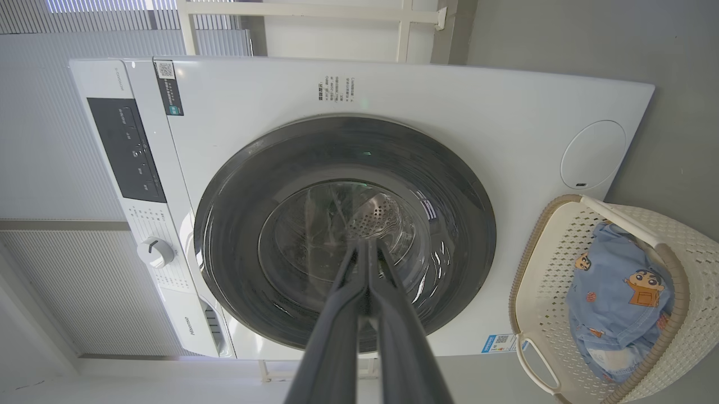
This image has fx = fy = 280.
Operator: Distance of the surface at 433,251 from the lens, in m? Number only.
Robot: 0.460
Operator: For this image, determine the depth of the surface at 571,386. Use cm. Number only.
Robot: 39.7
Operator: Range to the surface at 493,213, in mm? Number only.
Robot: 402
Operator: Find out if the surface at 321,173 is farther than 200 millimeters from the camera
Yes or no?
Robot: yes
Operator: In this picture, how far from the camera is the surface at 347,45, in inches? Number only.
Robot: 41.9
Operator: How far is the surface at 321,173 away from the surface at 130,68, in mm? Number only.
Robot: 269
